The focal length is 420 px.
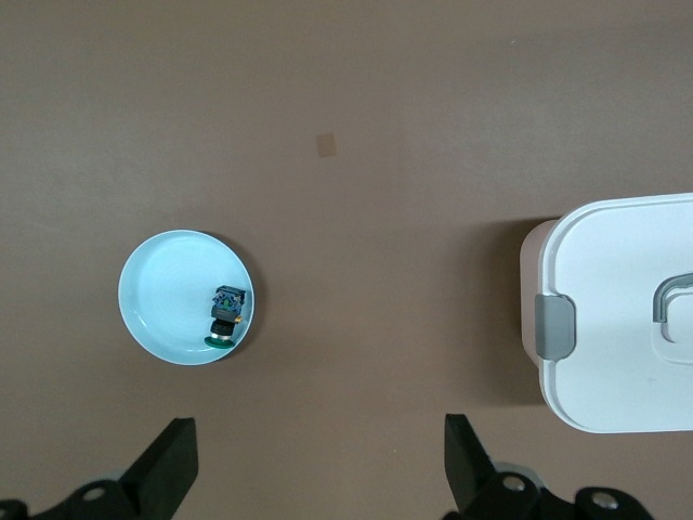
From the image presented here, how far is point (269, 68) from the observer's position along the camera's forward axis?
0.532 m

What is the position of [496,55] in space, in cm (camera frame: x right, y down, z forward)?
(18.3, -26.1, 52.0)

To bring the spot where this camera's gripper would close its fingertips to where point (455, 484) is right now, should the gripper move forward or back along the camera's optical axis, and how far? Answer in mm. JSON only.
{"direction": "back", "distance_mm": 31}

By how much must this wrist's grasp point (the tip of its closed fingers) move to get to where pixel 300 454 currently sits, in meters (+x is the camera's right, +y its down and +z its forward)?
(-0.061, 0.211, 0.437)

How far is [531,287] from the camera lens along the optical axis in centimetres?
45.9

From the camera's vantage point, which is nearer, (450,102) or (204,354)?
(450,102)

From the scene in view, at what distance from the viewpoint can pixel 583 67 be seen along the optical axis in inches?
20.37

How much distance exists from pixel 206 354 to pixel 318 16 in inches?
18.34

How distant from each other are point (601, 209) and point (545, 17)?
0.911 feet

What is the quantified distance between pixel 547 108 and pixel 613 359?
0.311 m

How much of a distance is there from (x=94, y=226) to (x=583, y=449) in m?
0.743

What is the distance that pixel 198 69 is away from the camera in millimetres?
537

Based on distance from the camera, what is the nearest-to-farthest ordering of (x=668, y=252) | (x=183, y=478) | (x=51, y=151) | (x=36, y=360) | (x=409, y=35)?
(x=183, y=478), (x=668, y=252), (x=409, y=35), (x=51, y=151), (x=36, y=360)

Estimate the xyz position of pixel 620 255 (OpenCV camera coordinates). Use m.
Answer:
(0.259, -0.009, 0.398)

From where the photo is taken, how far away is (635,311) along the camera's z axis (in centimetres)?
40.5

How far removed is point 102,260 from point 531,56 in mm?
624

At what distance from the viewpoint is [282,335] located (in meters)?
0.579

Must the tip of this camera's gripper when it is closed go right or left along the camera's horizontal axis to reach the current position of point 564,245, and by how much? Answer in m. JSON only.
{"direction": "right", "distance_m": 0.216}

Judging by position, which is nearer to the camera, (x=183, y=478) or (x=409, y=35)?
(x=183, y=478)

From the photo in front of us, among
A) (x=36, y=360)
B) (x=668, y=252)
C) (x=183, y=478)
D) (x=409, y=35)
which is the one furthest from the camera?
(x=36, y=360)

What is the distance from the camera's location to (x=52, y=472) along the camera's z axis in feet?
2.040

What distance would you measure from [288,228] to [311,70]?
0.202 metres

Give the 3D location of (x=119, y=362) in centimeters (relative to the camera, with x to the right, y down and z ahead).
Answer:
(-32.9, 13.9, 59.5)

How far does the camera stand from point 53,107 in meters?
0.551

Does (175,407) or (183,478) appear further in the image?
(175,407)

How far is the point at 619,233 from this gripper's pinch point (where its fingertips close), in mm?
365

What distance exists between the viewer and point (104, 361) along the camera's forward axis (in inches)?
23.46
